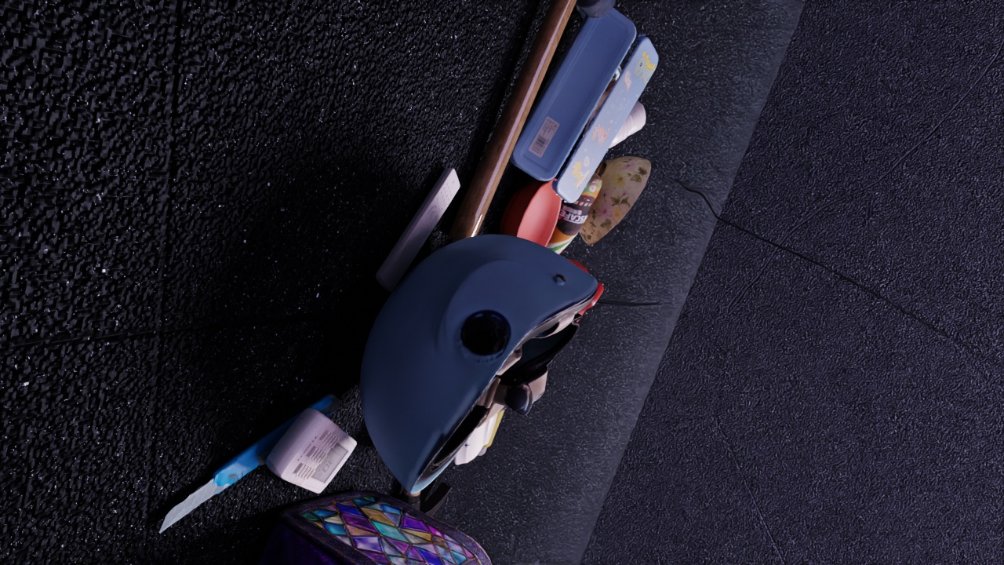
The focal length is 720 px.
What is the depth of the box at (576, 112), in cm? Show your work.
Edges: (630, 20), (537, 180)
Real span ≈ 21.3 cm
Span in pixels = √((630 − 537)² + (180 − 20)²) = 185 px
Distance from the camera = focal length × real span / span in pixels = 720 × 21.3 / 185 = 82.9 cm
